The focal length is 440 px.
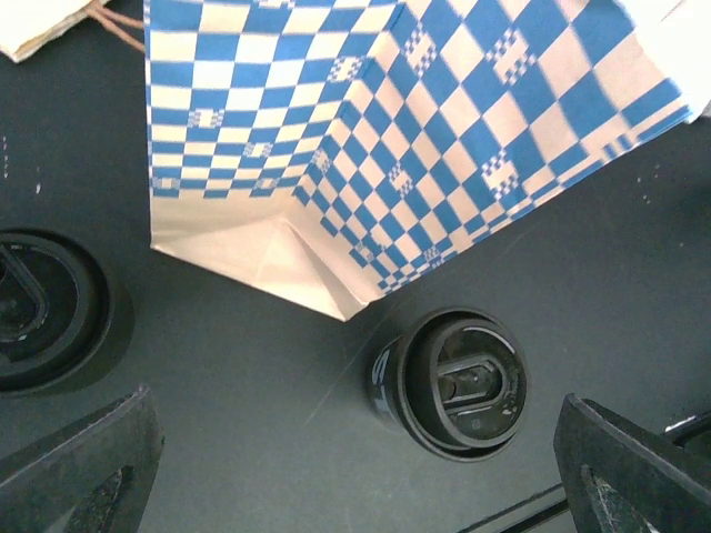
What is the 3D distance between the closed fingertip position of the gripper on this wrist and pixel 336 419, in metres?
0.237

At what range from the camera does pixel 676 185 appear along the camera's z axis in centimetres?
50.3

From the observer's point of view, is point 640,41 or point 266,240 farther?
point 266,240

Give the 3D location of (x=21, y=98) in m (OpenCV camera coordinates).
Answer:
(-0.236, -0.121, 0.303)

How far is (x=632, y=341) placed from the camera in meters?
0.425

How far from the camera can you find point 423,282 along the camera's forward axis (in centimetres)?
36.8

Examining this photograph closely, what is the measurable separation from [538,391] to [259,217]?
0.280 metres

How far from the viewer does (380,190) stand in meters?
0.188

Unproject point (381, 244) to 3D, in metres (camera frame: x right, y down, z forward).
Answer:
(0.012, -0.012, 0.211)

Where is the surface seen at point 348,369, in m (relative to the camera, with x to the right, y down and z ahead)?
(-0.006, 0.076, 0.330)

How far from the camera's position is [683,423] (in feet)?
1.378

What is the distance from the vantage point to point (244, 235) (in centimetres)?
28.9

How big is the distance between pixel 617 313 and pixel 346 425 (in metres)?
0.296

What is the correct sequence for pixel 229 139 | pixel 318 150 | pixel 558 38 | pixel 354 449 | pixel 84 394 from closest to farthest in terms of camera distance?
pixel 558 38 < pixel 229 139 < pixel 318 150 < pixel 84 394 < pixel 354 449

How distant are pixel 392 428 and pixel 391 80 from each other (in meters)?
0.252

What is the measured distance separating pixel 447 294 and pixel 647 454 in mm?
308

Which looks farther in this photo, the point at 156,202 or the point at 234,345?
the point at 234,345

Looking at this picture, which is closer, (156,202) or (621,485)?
(621,485)

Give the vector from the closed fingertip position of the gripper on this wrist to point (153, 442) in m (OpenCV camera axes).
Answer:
(-0.044, 0.004, -0.002)

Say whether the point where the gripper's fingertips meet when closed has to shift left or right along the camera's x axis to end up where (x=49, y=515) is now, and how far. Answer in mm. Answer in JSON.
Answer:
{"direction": "left", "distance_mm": 45}

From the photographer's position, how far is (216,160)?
0.185 m

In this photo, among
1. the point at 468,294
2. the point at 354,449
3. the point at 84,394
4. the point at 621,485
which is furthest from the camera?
the point at 468,294

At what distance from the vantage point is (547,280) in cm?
41.0

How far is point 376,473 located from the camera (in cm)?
31.7

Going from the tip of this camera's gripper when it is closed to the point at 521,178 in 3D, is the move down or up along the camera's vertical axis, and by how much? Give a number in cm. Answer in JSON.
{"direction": "up", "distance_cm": 6.0}

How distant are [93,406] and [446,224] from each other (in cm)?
25.0

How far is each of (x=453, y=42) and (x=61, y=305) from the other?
214 millimetres
